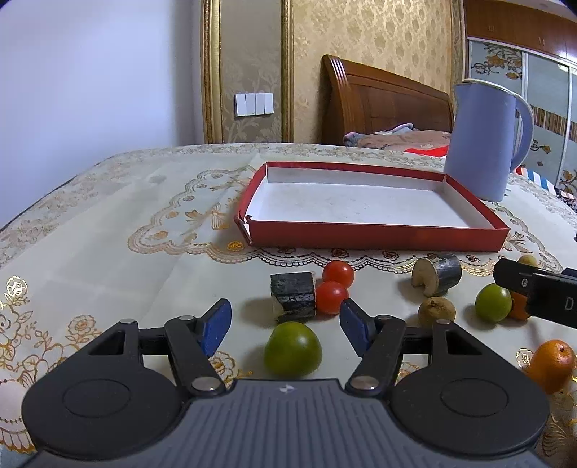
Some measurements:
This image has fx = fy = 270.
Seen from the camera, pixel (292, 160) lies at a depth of 0.567 meters.
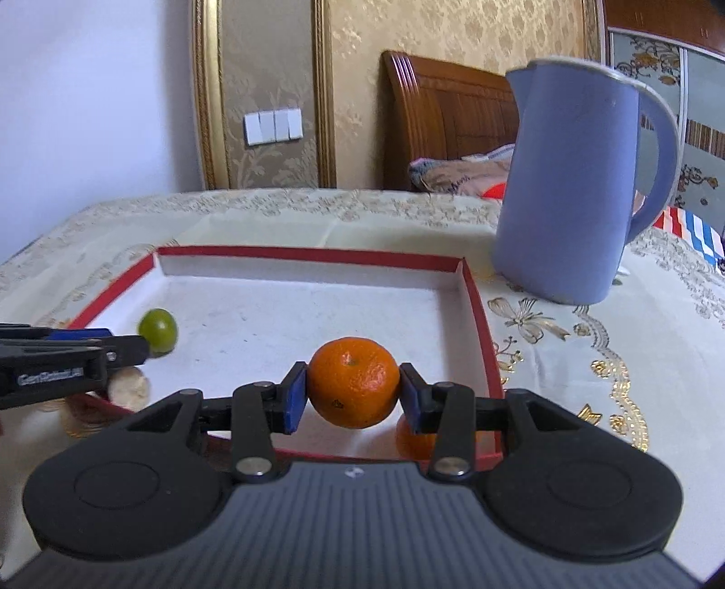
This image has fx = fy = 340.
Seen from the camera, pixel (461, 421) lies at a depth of 0.075 meters.
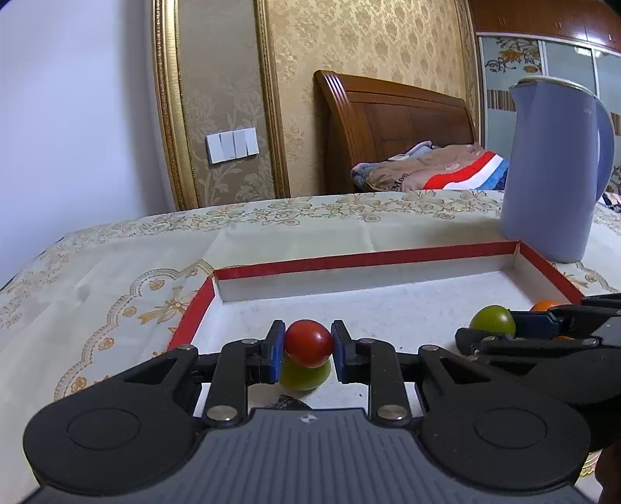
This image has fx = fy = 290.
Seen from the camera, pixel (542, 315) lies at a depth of 0.137 meters.
